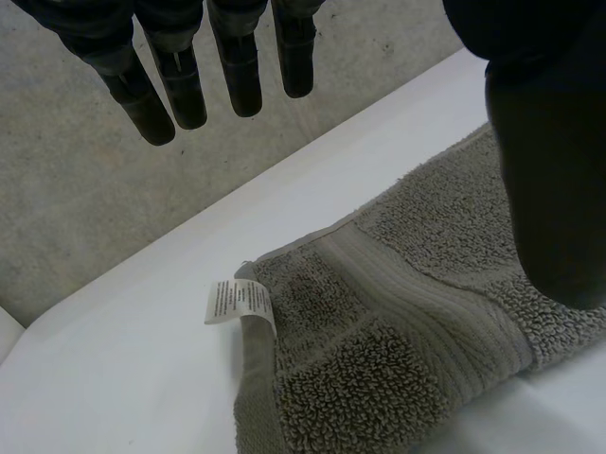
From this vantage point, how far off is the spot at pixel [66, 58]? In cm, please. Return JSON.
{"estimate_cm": 52.2}

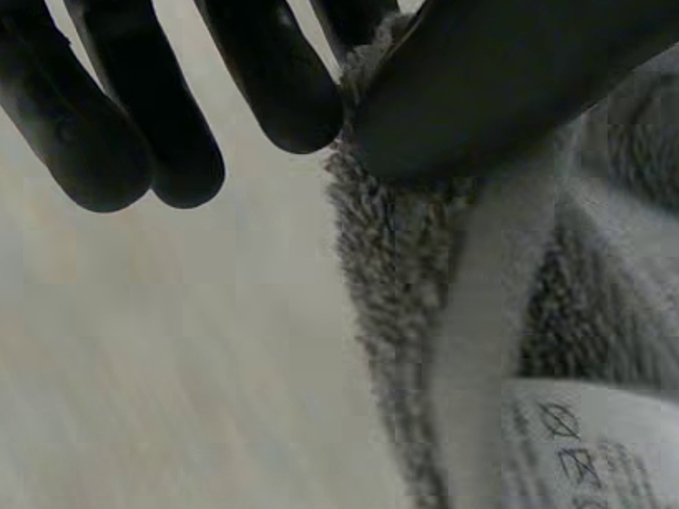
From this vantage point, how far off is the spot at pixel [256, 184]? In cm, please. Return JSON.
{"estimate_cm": 54.2}

